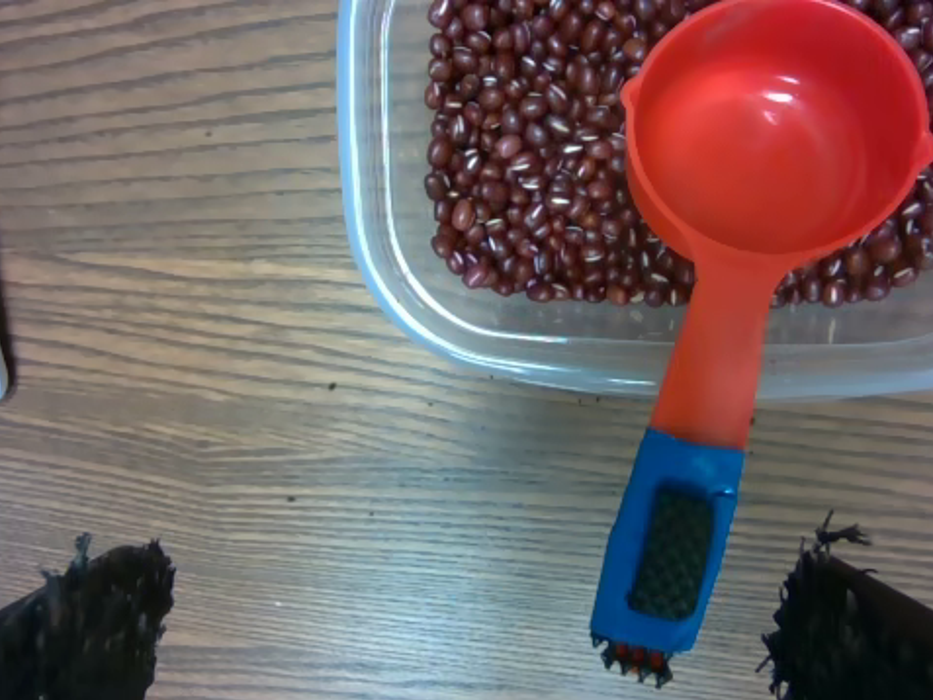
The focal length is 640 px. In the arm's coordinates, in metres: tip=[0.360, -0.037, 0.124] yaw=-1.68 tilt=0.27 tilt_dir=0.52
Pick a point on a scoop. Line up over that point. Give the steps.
Scoop: pixel (781, 143)
Where the gripper would land: (546, 372)
Offset right in the image ≈ 0.060 m
Offset up in the image ≈ 0.072 m
Image right, in the arm's axes = (cos(yaw), sin(yaw)) = (cos(-1.68), sin(-1.68)) = (-0.109, -0.994)
Image up, in the arm's axes = (-sin(yaw), cos(yaw)) = (0.994, -0.109)
Move = offset right × image right + offset up × image up = 0.060 × (-0.109, -0.994) + 0.072 × (0.994, -0.109) = (0.065, -0.067) m
Goal = tip + move = (0.360, -0.037) + (0.065, -0.067) = (0.425, -0.104) m
Length of the move = √(0.065² + (-0.067)²) = 0.093 m
Lined up already (within 0.02 m)? 0.093 ≥ 0.02, so no
